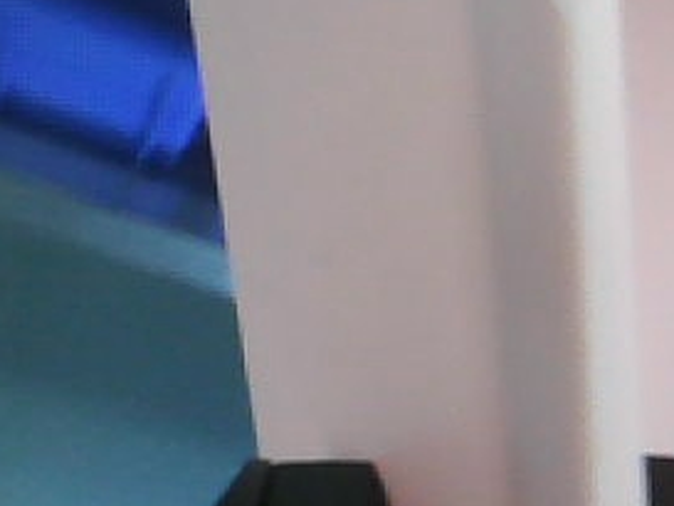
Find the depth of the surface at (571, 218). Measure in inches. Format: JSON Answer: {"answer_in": 3.2}
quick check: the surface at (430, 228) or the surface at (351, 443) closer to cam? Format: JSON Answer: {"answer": "surface at (430, 228)"}
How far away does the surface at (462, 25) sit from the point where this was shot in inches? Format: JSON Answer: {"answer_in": 3.6}
